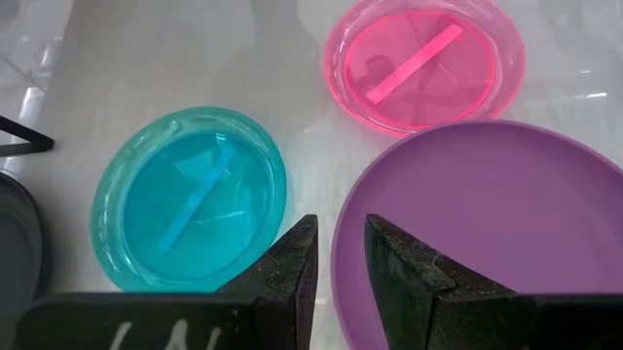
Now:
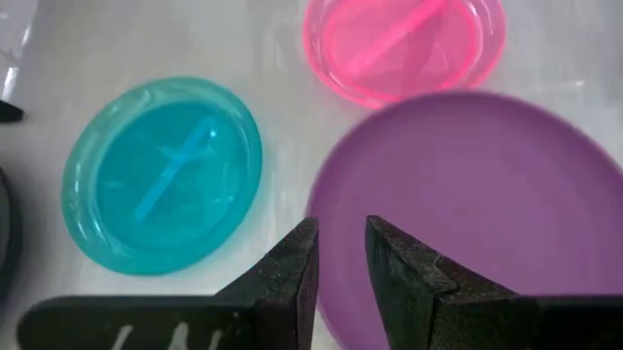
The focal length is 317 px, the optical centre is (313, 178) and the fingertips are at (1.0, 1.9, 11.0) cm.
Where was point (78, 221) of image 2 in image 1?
[107, 251]
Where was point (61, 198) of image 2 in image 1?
[91, 228]
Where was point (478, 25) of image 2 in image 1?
[496, 56]
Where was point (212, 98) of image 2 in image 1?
[236, 127]
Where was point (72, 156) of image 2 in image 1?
[101, 185]
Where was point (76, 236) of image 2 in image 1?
[106, 267]
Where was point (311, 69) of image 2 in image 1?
[334, 99]
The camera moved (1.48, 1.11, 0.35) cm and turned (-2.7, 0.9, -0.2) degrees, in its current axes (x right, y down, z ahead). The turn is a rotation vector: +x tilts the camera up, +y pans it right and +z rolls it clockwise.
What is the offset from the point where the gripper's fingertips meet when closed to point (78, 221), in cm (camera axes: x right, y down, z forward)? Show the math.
Match in image 1: (107, 251)
Lens distortion: small
Corrected for the turn = (107, 251) rotated by (2.7, -0.9, 0.2) degrees = (102, 235)
Shift in x = 102 - 78 = 24 px
Pixels from centre = 102 - 313 = -211 px
Depth = (focal length * move right - pixels from centre * move ahead) / shift = (317 * 1.48 - (-211) * 0.35) / 24 = (469.16 - (-73.85)) / 24 = 543.01 / 24 = 22.6 cm
Right of the camera ~ -17.1 cm
Down from the camera ~ 3.1 cm
From the fingertips = (right, down, depth) - fingertips = (-17.1, 3.1, 22.6) - (1.0, 1.9, 11.0) = (-18.1, 1.2, 11.6) cm
Would closing now pinch that exact spot? no
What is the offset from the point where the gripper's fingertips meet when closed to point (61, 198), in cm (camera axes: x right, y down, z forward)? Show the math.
Match in image 1: (91, 228)
Lens distortion: small
Corrected for the turn = (91, 228) rotated by (2.7, -0.9, 0.2) degrees = (85, 212)
Shift in x = 85 - 61 = 24 px
Pixels from centre = 85 - 313 = -228 px
Depth = (focal length * move right - pixels from centre * move ahead) / shift = (317 * 1.48 - (-228) * 0.35) / 24 = (469.16 - (-79.8)) / 24 = 548.96 / 24 = 22.9 cm
Right of the camera ~ -18.5 cm
Down from the camera ~ 1.5 cm
From the fingertips = (right, down, depth) - fingertips = (-18.5, 1.5, 22.9) - (1.0, 1.9, 11.0) = (-19.5, -0.4, 11.9) cm
Would closing now pinch that exact spot? no
